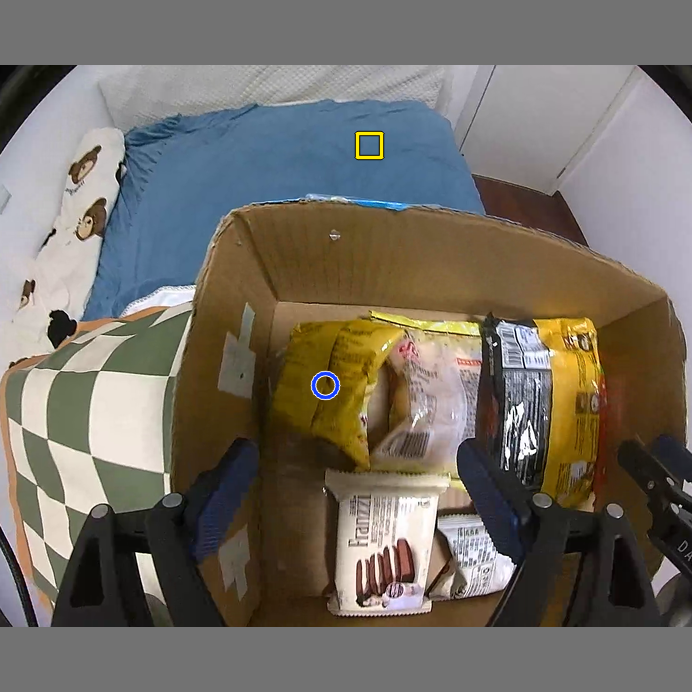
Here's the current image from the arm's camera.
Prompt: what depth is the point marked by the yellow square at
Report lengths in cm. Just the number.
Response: 74.5

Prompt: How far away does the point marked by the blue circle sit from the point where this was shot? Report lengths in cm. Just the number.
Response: 15.3

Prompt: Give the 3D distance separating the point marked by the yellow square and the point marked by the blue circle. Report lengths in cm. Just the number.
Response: 88.9

